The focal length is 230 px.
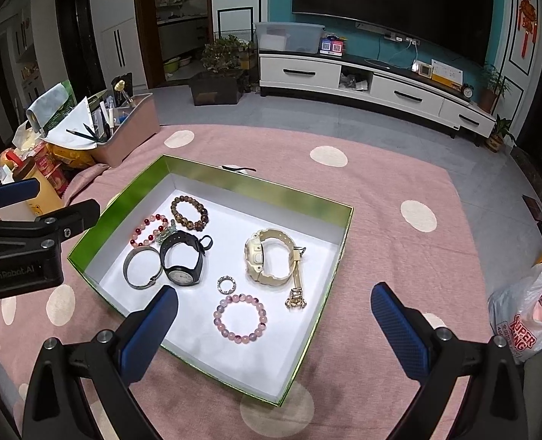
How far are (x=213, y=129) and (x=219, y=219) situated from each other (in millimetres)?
273

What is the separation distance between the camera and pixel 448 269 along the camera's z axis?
0.262 meters

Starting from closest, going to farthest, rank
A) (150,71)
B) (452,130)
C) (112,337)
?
(112,337), (452,130), (150,71)

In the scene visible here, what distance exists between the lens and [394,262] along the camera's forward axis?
0.276 metres

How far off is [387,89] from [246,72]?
1102mm

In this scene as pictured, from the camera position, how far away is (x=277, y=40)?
4.303ft

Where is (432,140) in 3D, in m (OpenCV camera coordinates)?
(1.221, -0.605, 1.378)

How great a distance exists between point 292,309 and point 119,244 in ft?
0.812

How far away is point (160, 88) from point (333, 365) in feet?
9.321

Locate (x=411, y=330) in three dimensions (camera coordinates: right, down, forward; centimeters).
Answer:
(5.2, 4.1, 6.8)

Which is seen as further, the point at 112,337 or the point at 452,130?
the point at 452,130

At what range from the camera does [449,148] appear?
1336 mm

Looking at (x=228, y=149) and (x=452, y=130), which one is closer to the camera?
(x=228, y=149)

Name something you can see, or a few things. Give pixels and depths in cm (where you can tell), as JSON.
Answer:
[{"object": "pale purple bead bracelet", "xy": [239, 319]}, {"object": "small ring", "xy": [226, 284]}, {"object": "cream watch", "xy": [270, 258], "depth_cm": 28.4}]

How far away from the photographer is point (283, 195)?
0.269m

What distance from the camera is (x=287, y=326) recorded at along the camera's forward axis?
228mm

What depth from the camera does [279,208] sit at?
11.32 inches

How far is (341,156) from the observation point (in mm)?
422
